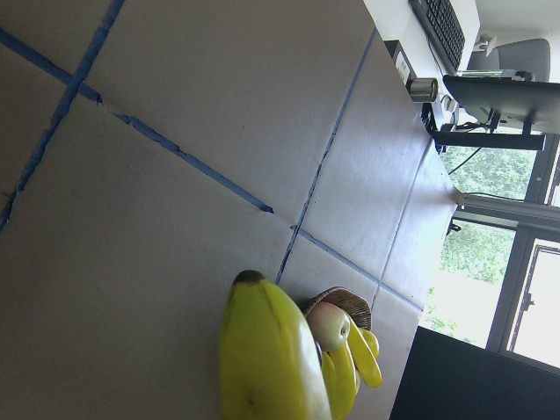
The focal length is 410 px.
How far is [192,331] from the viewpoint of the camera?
0.523m

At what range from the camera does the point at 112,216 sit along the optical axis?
1.341 ft

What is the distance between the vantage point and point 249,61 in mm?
516

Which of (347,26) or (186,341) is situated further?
(347,26)

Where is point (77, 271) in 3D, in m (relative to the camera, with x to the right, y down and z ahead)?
(-0.193, 0.059, 0.391)

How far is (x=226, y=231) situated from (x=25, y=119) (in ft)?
0.876

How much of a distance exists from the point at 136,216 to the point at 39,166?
10.8cm

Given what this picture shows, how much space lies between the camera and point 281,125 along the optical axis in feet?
1.925

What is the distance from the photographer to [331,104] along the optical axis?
0.677m

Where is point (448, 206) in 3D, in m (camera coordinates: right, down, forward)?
(0.537, -0.013, 1.301)

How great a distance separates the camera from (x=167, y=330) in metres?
0.490

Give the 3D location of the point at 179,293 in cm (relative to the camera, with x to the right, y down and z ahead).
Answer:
(-12.1, 10.2, 49.5)

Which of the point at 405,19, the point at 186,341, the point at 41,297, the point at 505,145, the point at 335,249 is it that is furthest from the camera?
the point at 505,145

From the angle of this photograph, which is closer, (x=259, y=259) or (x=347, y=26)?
(x=259, y=259)

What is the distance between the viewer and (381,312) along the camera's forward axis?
1.019 meters

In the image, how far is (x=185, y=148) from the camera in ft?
1.516

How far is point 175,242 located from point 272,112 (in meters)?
0.225

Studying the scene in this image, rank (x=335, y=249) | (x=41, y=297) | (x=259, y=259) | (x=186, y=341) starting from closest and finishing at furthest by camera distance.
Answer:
(x=41, y=297), (x=186, y=341), (x=259, y=259), (x=335, y=249)

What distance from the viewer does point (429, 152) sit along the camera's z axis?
1079 mm

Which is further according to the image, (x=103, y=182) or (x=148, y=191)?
(x=148, y=191)

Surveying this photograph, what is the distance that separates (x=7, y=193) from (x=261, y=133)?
312 mm

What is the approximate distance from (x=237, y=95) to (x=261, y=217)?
0.174 meters

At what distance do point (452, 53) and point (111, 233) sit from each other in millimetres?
1280
